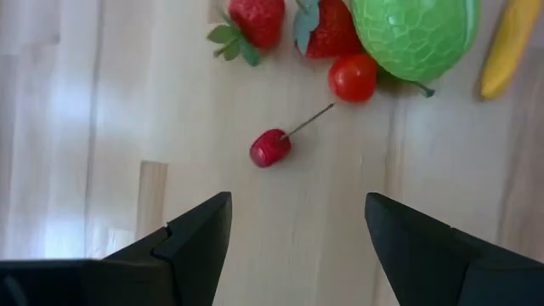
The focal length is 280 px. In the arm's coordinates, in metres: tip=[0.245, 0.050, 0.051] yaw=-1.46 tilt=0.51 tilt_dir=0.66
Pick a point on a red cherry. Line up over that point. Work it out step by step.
Red cherry: pixel (270, 148)
Spot straight below the gripper: (317, 195)
Offset right in the image: about -0.024 m
Offset up in the image: about 0.027 m
Image right, in the arm's axes = (cos(yaw), sin(yaw)) = (cos(-1.46), sin(-1.46)) = (0.111, -0.994)
Image up, in the arm's axes = (-sin(yaw), cos(yaw)) = (0.994, 0.111)
Move = offset right * image right + offset up * image up = -0.024 * (0.111, -0.994) + 0.027 * (0.994, 0.111) = (0.024, 0.027) m
Goal = tip + move = (0.245, 0.050) + (0.024, 0.027) = (0.269, 0.077) m
Distance to move = sqrt(0.024^2 + 0.027^2) = 0.036 m
Lined up to begin with (within 0.02 m)? 0.036 >= 0.02, so no
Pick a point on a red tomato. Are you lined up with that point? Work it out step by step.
Red tomato: pixel (354, 69)
Spot straight below the gripper: (317, 195)
Offset right in the image: about 0.021 m
Offset up in the image: about 0.065 m
Image right, in the arm's axes = (cos(yaw), sin(yaw)) = (cos(-1.46), sin(-1.46)) = (0.111, -0.994)
Image up, in the arm's axes = (-sin(yaw), cos(yaw)) = (0.994, 0.111)
Move = offset right * image right + offset up * image up = 0.021 * (0.111, -0.994) + 0.065 * (0.994, 0.111) = (0.067, -0.014) m
Goal = tip + move = (0.245, 0.050) + (0.067, -0.014) = (0.312, 0.036) m
Distance to move = sqrt(0.067^2 + (-0.014)^2) = 0.068 m
Lined up (within 0.02 m)? 0.068 >= 0.02, so no
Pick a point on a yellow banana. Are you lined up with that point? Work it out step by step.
Yellow banana: pixel (520, 15)
Spot straight below the gripper: (317, 195)
Offset right in the image: about 0.099 m
Offset up in the image: about 0.089 m
Image right, in the arm's axes = (cos(yaw), sin(yaw)) = (cos(-1.46), sin(-1.46)) = (0.111, -0.994)
Image up, in the arm's axes = (-sin(yaw), cos(yaw)) = (0.994, 0.111)
Move = offset right * image right + offset up * image up = 0.099 * (0.111, -0.994) + 0.089 * (0.994, 0.111) = (0.099, -0.089) m
Goal = tip + move = (0.245, 0.050) + (0.099, -0.089) = (0.344, -0.039) m
Distance to move = sqrt(0.099^2 + (-0.089)^2) = 0.133 m
Lined up (within 0.02 m)? 0.133 >= 0.02, so no
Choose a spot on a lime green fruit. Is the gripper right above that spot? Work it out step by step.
Lime green fruit: pixel (416, 33)
Spot straight below the gripper: (317, 195)
Offset right in the image: about 0.047 m
Offset up in the image: about 0.070 m
Image right, in the arm's axes = (cos(yaw), sin(yaw)) = (cos(-1.46), sin(-1.46)) = (0.111, -0.994)
Image up, in the arm's axes = (-sin(yaw), cos(yaw)) = (0.994, 0.111)
Move = offset right * image right + offset up * image up = 0.047 * (0.111, -0.994) + 0.070 * (0.994, 0.111) = (0.075, -0.039) m
Goal = tip + move = (0.245, 0.050) + (0.075, -0.039) = (0.320, 0.011) m
Distance to move = sqrt(0.075^2 + (-0.039)^2) = 0.085 m
Lined up (within 0.02 m)? 0.085 >= 0.02, so no
